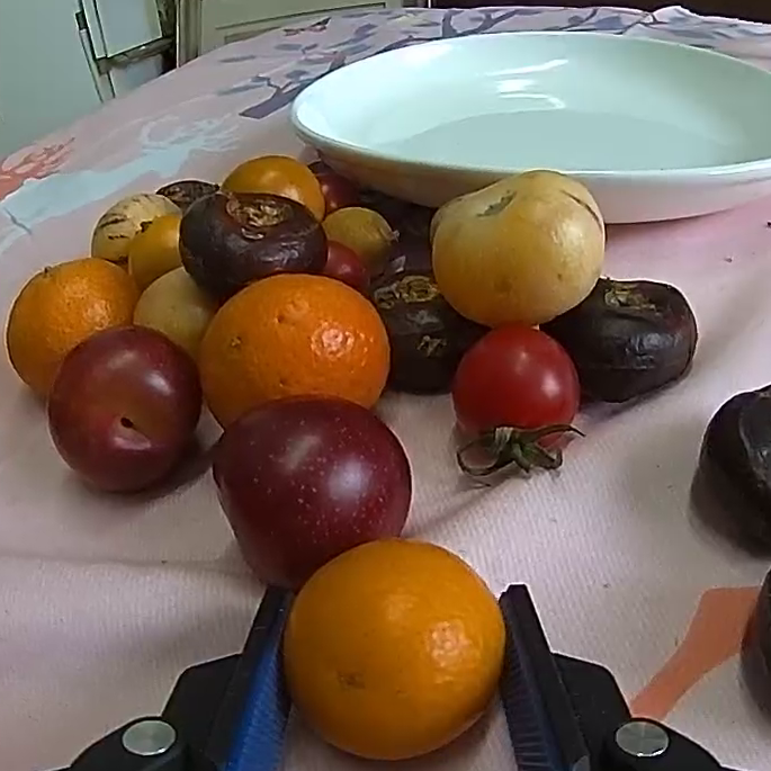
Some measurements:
Would swinging the camera right bring the red tomato at (x=512, y=380) closer to the middle of the image?
yes
Drag the red tomato at (x=512, y=380) horizontally toward the nearest side edge of the frame. Which of its sides is at the front, left or right?
right
